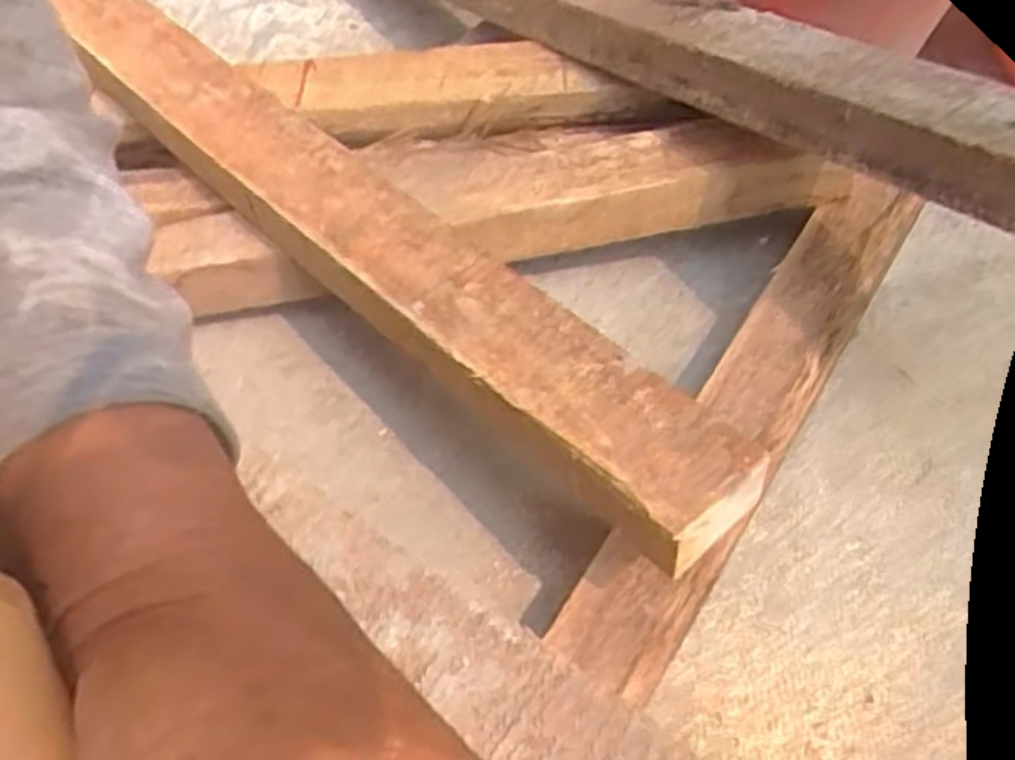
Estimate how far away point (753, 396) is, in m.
0.481
